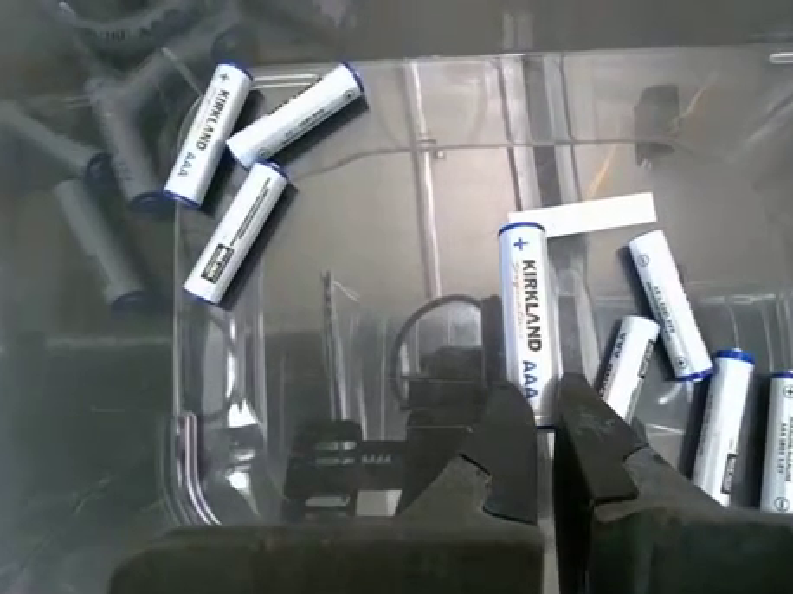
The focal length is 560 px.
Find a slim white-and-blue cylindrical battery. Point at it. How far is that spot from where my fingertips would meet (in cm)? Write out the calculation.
Where the fingertips would meet: at (517, 412), depth ≈ 10.9 cm
Slim white-and-blue cylindrical battery: at (227, 89), depth ≈ 16.1 cm
Forward = object depth - fingertip depth = 16.1 - 10.9 = 5.2 cm
Right of the fingertips ≈ -7.8 cm
Down from the fingertips ≈ -8.4 cm
Straight-line distance = sqrt(forward^2 + right^2 + down^2) = sqrt(5.2^2 + (-7.8)^2 + (-8.4)^2) = 12.6 cm
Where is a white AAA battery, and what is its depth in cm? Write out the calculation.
Pixel: (328, 96)
Edge pixels: (235, 157), (357, 75)
Apparent size = sqrt((357 - 235)^2 + (157 - 75)^2) = 147 px
True size ≈ 4.2 cm
Depth = focal length * true size / apparent size = 560 * 4.2 / 147 = 16.0 cm
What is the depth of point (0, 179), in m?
0.17
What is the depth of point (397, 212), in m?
0.17
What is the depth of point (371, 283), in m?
0.16
